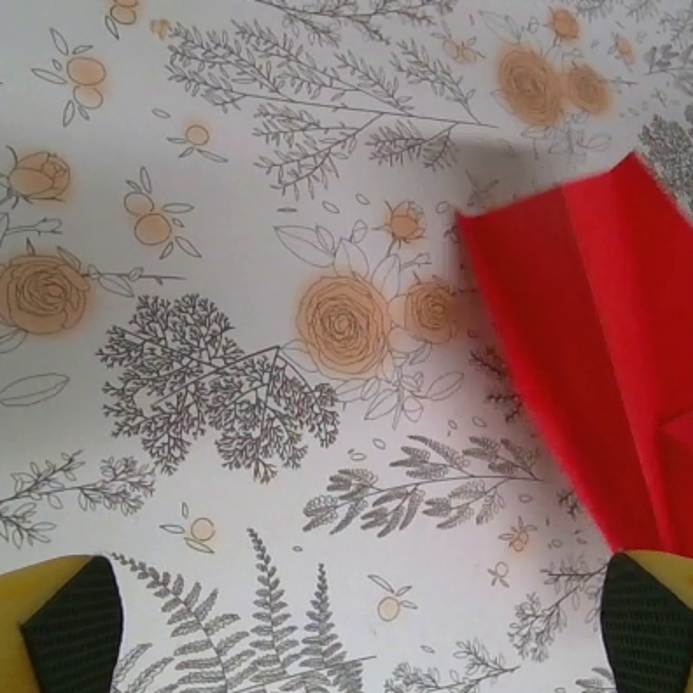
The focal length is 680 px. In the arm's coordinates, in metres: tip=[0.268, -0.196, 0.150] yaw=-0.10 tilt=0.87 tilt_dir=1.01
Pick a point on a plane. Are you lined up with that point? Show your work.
Plane: at (604, 352)
Going straight down, the gripper lands at: (151, 567)
Gap right in the image ≈ 0.137 m
Gap up in the image ≈ 0.069 m
Image right, in the arm's axes = (cos(yaw), sin(yaw)) = (cos(-0.10), sin(-0.10)) = (0.995, -0.100)
Image up, in the arm's axes = (-sin(yaw), cos(yaw)) = (0.100, 0.995)
Move = gap right * image right + gap up * image up = 0.137 * (0.995, -0.100) + 0.069 * (0.100, 0.995) = (0.143, 0.055) m
New position = tip + move = (0.268, -0.196) + (0.143, 0.055) = (0.411, -0.141) m
Distance to move = sqrt(0.143^2 + 0.055^2) = 0.153 m
Lined up (within 0.02 m)? 0.153 >= 0.02, so no
